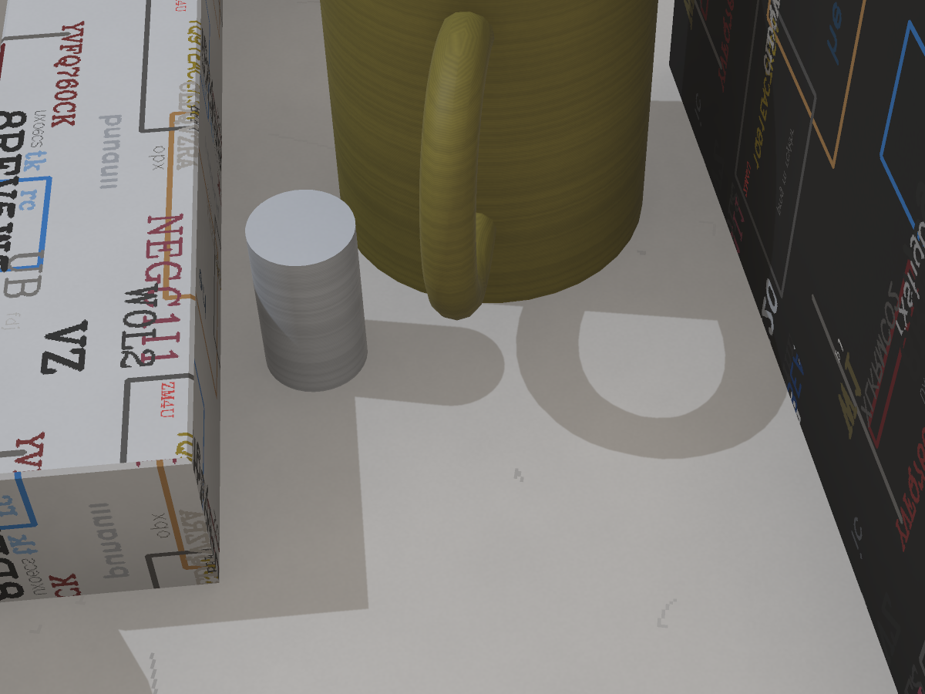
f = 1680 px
Work out whether the spot at pixel (220, 25) or the mug at (529, 145) is the more distant one.
The spot at pixel (220, 25) is the farther one.

the cylinder at (307, 289) further than 0.66m from cam
No.

Compute the depth of the spot at pixel (755, 405) in camera coordinates.
The depth is 0.34m.

Measure the cylinder at (307, 289) to the mug at (529, 145), straight line.
roughly 0.05m

What depth does the camera see the spot at pixel (845, 517) at?
Somewhere near 0.31m.

Compute the depth of the spot at pixel (733, 207) in camera coordinates.
The depth is 0.36m.

What distance is the spot at pixel (642, 301) from the camera at?
The depth is 0.36m.

